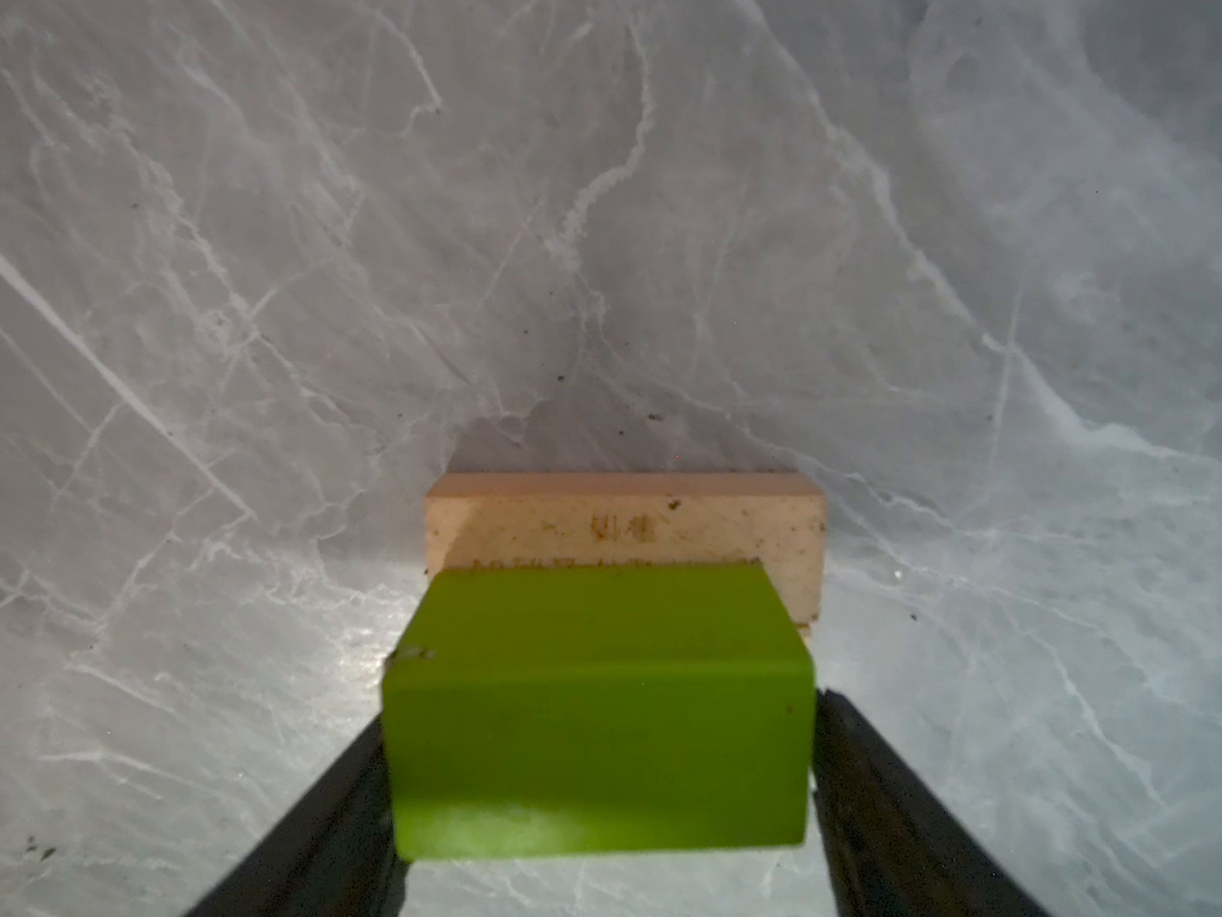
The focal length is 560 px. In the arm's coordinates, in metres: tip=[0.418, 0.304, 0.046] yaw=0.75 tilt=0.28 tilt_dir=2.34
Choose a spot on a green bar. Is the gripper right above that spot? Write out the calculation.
Green bar: pixel (600, 701)
Where the gripper would land: (612, 724)
Offset right in the image ≈ -0.002 m
Offset up in the image ≈ 0.015 m
Image right, in the arm's axes = (cos(yaw), sin(yaw)) = (cos(0.75), sin(0.75)) = (0.732, 0.682)
Image up, in the arm's axes = (-sin(yaw), cos(yaw)) = (-0.682, 0.732)
Move = offset right · image right + offset up · image up = -0.002 · (0.732, 0.682) + 0.015 · (-0.682, 0.732) = (-0.012, 0.010) m
Goal = tip + move = (0.418, 0.304) + (-0.012, 0.010) = (0.406, 0.314) m
Length of the move = √((-0.012)² + 0.010²) = 0.016 m
Lined up (within 0.02 m)? 0.016 < 0.02, so yes
